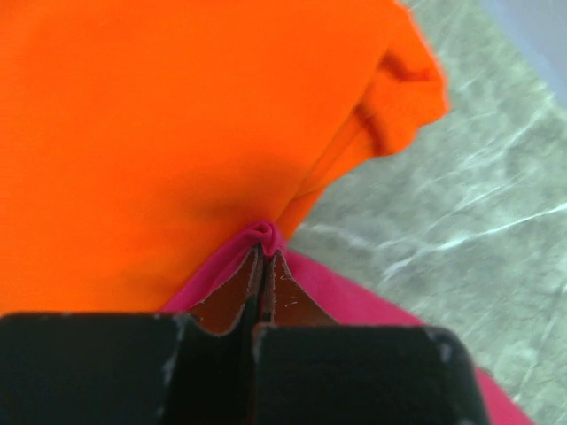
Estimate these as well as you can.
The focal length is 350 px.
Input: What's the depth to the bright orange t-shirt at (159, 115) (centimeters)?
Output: 14.0 centimeters.
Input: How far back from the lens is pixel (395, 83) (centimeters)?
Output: 16.2 centimeters.
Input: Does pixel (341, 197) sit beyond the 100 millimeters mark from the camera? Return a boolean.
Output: True
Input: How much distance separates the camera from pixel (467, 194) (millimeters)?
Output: 213 millimeters.
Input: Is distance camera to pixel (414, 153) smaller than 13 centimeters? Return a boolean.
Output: False
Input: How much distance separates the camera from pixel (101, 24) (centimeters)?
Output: 13.6 centimeters.
